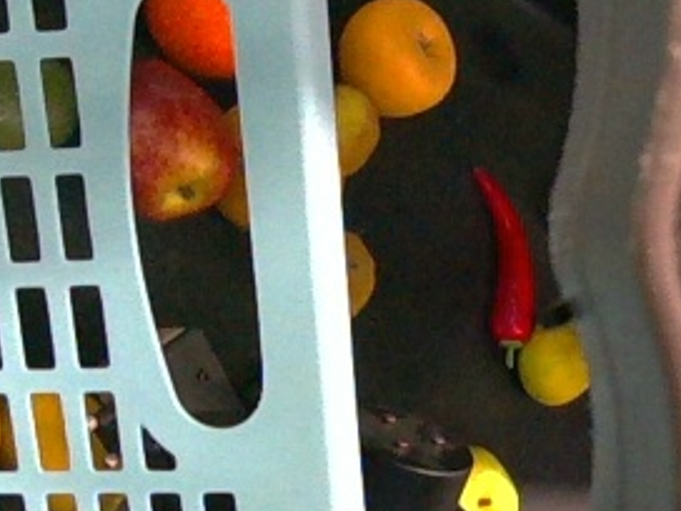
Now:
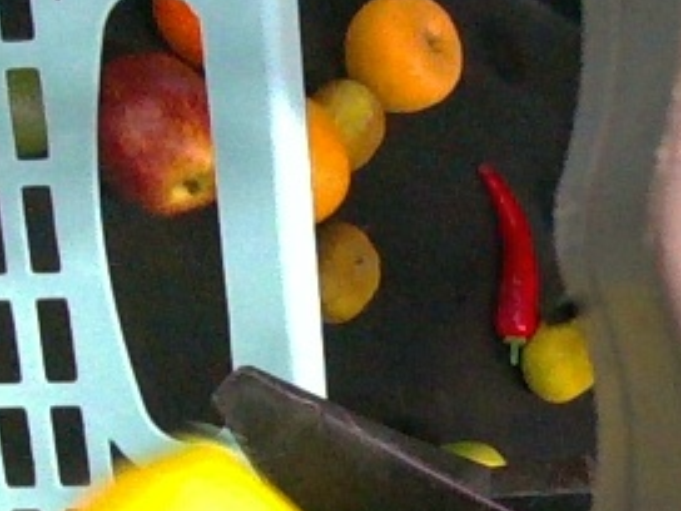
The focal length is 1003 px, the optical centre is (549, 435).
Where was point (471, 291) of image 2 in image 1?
[467, 295]
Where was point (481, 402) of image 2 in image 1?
[478, 405]
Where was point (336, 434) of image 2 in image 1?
moved
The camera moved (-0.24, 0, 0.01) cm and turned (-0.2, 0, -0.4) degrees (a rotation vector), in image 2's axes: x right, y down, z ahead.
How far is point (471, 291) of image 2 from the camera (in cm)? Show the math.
Match in image 1: (467, 295)
Lens distortion: small
With the camera's turn undone = (467, 295) rotated by (0.2, 0, 0.4) degrees = (468, 291)
Disparity in x = 468 - 471 = -3 px, too small to triangulate
Depth by eye ~ 76.2 cm
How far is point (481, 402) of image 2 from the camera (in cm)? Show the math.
Match in image 1: (478, 405)
Lens distortion: small
With the camera's turn undone = (478, 405) rotated by (0.2, 0, 0.4) degrees = (478, 401)
Disparity in x = 478 - 481 = -3 px, too small to triangulate
Depth by eye ~ 74.9 cm
